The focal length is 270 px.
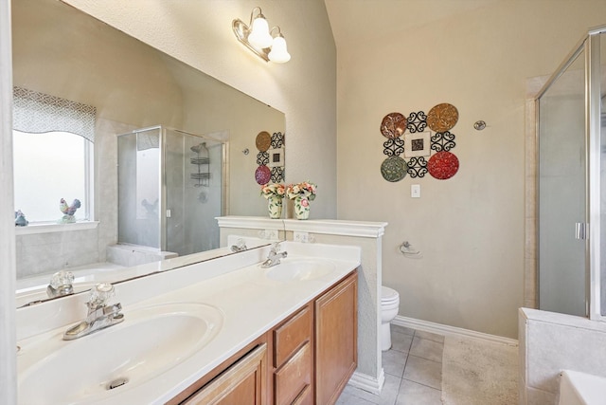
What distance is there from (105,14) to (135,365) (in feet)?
4.00

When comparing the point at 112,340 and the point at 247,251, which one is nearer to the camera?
the point at 112,340

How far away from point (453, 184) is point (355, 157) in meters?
0.91

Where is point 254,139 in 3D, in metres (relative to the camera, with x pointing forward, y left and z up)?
(1.77, 0.31, 0.40)

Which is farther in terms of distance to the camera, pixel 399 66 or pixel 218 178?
pixel 399 66

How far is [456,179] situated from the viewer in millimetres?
2322

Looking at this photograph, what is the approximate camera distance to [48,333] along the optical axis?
80cm

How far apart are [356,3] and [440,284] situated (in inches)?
103

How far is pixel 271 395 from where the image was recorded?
941 mm

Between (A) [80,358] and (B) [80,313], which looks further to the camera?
(B) [80,313]

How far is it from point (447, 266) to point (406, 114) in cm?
139

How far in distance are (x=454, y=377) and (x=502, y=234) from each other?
1.14 meters

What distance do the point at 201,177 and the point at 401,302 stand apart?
2.15m

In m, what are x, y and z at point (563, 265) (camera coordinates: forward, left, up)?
(1.79, -1.70, -0.41)

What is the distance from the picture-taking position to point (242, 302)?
1068mm

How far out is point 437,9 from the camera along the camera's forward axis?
2320 mm

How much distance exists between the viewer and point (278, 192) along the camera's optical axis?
188 cm

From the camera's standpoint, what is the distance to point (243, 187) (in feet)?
5.58

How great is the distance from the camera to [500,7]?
85.3 inches

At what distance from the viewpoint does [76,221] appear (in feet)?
3.05

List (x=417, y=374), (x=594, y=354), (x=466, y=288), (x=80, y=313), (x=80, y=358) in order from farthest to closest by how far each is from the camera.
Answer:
(x=466, y=288) > (x=417, y=374) > (x=594, y=354) > (x=80, y=313) > (x=80, y=358)

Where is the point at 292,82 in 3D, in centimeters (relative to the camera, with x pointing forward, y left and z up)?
(213, 8, 93)

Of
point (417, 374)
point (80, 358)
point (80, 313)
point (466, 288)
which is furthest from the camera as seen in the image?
point (466, 288)
